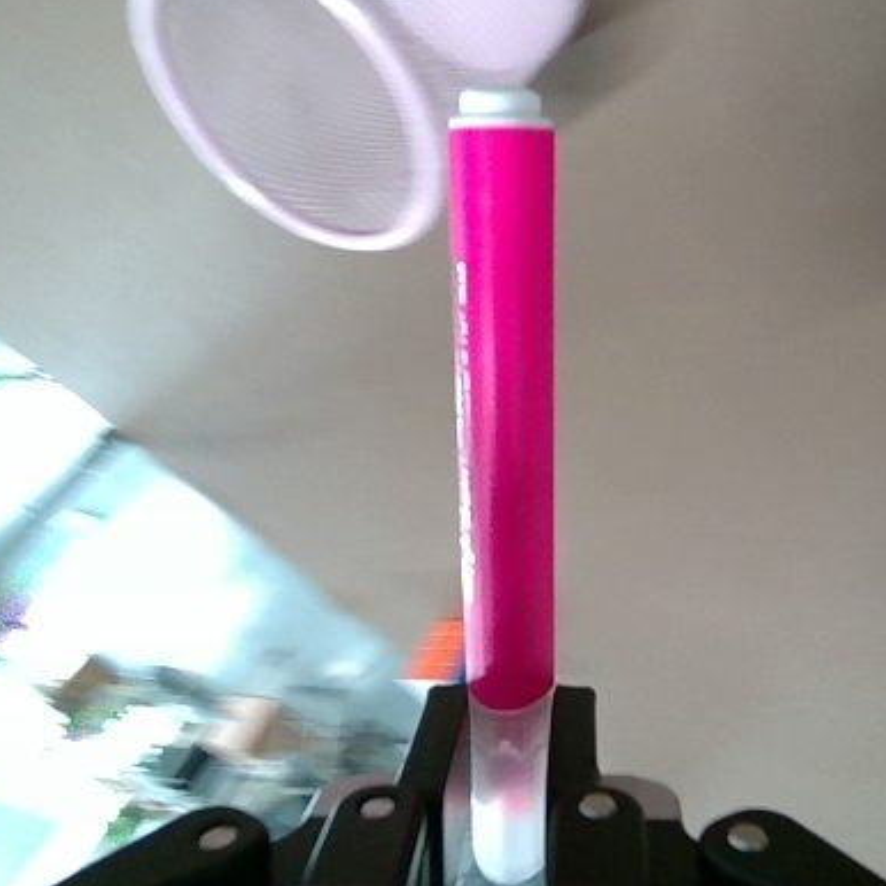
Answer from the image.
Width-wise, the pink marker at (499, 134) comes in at 14mm.
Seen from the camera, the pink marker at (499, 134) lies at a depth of 120mm.
